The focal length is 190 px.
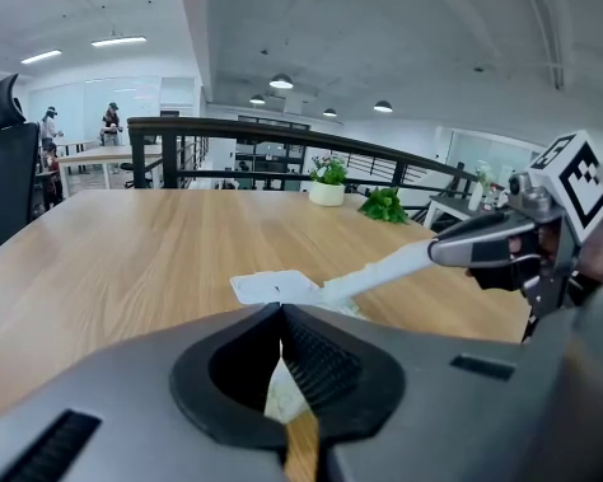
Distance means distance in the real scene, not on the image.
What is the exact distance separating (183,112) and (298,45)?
3353 millimetres

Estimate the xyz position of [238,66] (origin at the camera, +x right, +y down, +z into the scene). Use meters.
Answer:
(-1.622, -4.732, 3.773)

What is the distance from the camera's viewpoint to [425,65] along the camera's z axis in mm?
2973

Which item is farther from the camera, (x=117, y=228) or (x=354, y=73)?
(x=354, y=73)

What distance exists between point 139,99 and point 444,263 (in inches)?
227.55

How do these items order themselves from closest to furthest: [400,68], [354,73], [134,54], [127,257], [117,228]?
1. [127,257]
2. [117,228]
3. [134,54]
4. [400,68]
5. [354,73]

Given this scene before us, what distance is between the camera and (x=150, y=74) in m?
2.601

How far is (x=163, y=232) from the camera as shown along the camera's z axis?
34.9cm

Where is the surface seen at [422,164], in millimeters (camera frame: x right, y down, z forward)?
(925, -536, 1268)

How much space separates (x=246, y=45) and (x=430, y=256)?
5287mm

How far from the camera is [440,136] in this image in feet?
13.632

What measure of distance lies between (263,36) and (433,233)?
15.725 ft

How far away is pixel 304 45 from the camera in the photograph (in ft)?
9.735

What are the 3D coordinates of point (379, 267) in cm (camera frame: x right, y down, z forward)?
(8.0, 2.8, 19.6)

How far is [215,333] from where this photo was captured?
0.068 meters

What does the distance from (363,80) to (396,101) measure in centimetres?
111.2

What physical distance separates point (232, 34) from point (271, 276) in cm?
500.8

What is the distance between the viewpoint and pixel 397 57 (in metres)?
2.987

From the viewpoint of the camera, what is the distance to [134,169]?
616 mm

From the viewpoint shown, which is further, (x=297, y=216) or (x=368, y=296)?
(x=297, y=216)

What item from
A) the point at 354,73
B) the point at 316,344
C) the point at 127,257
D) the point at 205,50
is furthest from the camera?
the point at 354,73

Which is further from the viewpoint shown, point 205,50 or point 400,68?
point 400,68

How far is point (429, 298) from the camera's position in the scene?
0.320 meters
